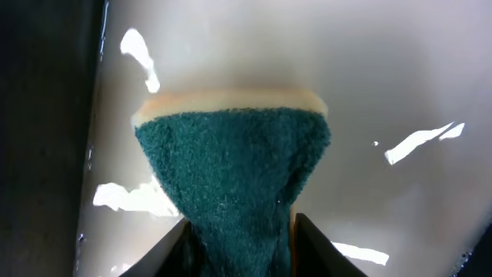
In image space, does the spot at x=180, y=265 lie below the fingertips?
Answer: Yes
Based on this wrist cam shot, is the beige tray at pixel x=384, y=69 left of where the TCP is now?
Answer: No
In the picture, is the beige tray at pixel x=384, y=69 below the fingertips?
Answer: No
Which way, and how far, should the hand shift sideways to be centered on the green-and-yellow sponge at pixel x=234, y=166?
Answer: Left: 0.2 cm
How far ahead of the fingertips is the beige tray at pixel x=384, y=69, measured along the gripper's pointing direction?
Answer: About 1.8 cm
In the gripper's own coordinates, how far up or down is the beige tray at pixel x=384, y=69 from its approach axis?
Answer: Up: 5.6 cm
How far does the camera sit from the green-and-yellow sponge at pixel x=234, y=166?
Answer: About 6.8 cm
